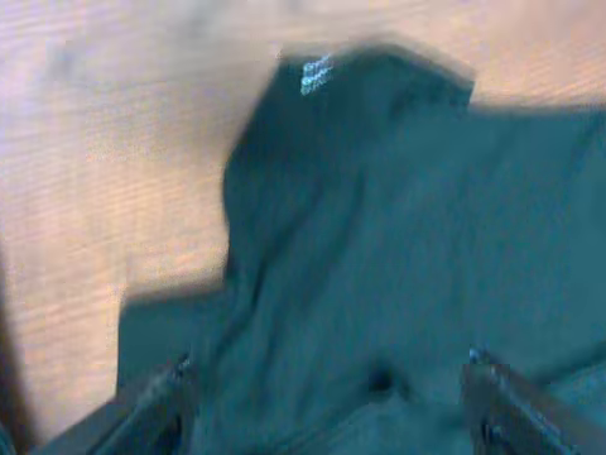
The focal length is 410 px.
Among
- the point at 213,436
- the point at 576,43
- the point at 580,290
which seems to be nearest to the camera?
the point at 213,436

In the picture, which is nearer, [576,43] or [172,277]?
[172,277]

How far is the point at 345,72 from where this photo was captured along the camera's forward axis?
1.145 ft

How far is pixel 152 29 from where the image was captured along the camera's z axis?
0.356m

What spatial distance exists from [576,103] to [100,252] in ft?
1.374

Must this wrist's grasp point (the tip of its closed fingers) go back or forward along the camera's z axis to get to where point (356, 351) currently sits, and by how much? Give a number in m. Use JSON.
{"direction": "forward", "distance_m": 0.205}

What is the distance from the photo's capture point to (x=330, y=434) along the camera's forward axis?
0.943ft

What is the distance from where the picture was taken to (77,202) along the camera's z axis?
1.083 feet

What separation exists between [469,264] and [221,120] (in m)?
0.233

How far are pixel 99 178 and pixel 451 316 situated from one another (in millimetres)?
297

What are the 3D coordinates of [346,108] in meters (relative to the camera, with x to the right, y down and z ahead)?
(0.037, -0.100, 0.343)

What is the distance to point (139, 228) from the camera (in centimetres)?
32.7

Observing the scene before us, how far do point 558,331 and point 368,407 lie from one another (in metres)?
0.165

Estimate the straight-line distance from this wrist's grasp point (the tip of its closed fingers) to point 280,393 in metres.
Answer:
0.220

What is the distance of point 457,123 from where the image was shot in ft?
1.120

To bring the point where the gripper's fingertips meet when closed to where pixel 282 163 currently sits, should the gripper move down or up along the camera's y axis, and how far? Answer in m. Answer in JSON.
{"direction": "up", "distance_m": 0.085}

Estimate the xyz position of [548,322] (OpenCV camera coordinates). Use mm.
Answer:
(195, 76, 311)

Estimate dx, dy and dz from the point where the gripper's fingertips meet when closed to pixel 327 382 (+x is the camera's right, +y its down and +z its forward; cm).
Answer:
(1.2, 7.8, 19.9)

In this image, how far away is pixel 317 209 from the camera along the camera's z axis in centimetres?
32.8

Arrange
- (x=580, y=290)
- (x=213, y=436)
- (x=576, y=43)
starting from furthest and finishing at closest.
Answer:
1. (x=576, y=43)
2. (x=580, y=290)
3. (x=213, y=436)

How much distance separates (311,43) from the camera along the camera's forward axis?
0.354 metres

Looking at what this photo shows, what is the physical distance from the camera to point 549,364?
0.995 ft

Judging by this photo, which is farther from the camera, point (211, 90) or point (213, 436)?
point (211, 90)

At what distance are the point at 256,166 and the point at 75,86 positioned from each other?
0.164 meters

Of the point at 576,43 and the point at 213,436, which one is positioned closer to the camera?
the point at 213,436

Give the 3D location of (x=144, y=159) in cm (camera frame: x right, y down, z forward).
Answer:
(-12.6, -5.4, 33.6)

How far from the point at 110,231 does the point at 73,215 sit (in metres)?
0.031
